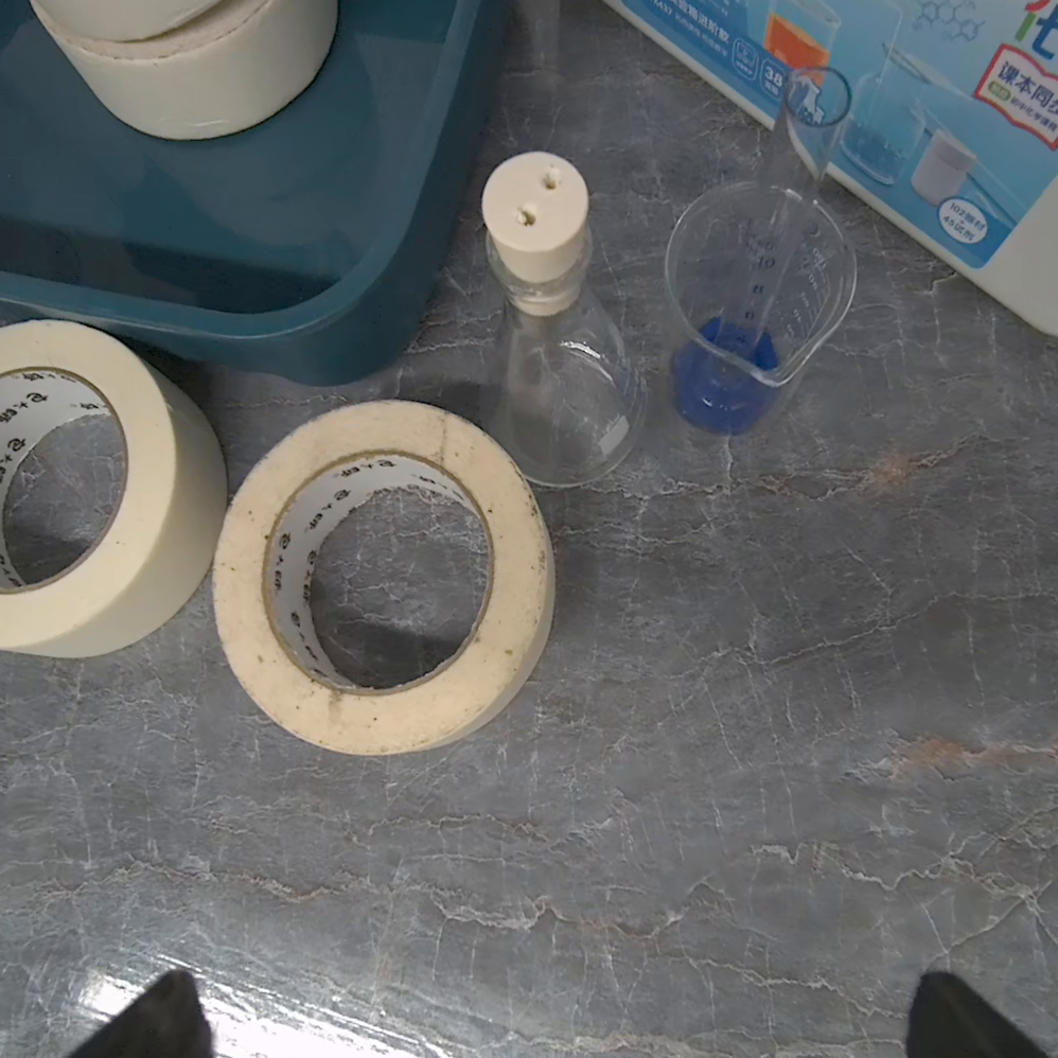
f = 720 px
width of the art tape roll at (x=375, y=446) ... 11.9 centimeters
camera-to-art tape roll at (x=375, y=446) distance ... 25.6 centimeters
